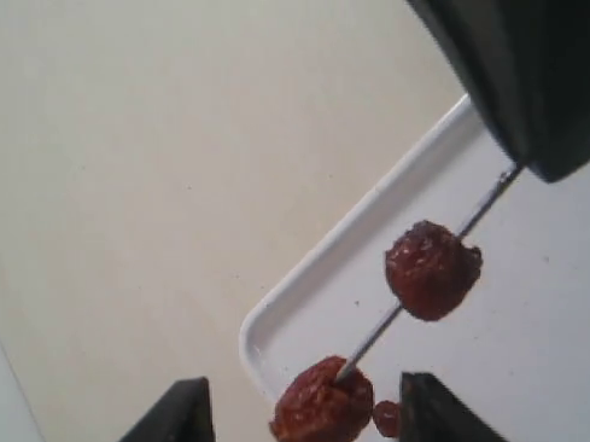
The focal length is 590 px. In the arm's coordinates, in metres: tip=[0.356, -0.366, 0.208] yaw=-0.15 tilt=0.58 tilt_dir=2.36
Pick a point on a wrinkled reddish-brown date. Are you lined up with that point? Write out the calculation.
Wrinkled reddish-brown date: pixel (320, 414)
Spot straight below the gripper: (496, 312)
Offset right in the image ~ 0.008 m, ignoring height (the point only appears left of the landing spot because of the viewpoint)
Offset up in the image ~ 0.005 m, ignoring height (the point only appears below the landing spot because of the viewpoint)
Image right, in the arm's axes = (cos(yaw), sin(yaw)) = (cos(-0.15), sin(-0.15)) = (0.989, -0.149)
Image up, in the arm's axes = (-sin(yaw), cos(yaw)) = (0.149, 0.989)
Move = offset right * image right + offset up * image up = 0.008 * (0.989, -0.149) + 0.005 * (0.149, 0.989) = (0.009, 0.004) m
New position = tip + move = (0.356, -0.366) + (0.009, 0.004) = (0.365, -0.362) m
Length of the move = sqrt(0.009**2 + 0.004**2) = 0.010 m
Lined up (within 0.02 m)? 0.010 < 0.02, so yes
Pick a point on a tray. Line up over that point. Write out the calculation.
Tray: pixel (559, 348)
Spot straight below the gripper: (496, 312)
Offset right in the image ~ 0.030 m
Offset up in the image ~ -0.016 m
Image right, in the arm's axes = (cos(yaw), sin(yaw)) = (cos(-0.15), sin(-0.15)) = (0.989, -0.149)
Image up, in the arm's axes = (-sin(yaw), cos(yaw)) = (0.149, 0.989)
Move = offset right * image right + offset up * image up = 0.030 * (0.989, -0.149) + (-0.016) * (0.149, 0.989) = (0.027, -0.020) m
New position = tip + move = (0.356, -0.366) + (0.027, -0.020) = (0.383, -0.386) m
Length of the move = sqrt(0.027**2 + (-0.020)**2) = 0.034 m
Lined up before moving (within 0.02 m)? 0.034 >= 0.02, so no
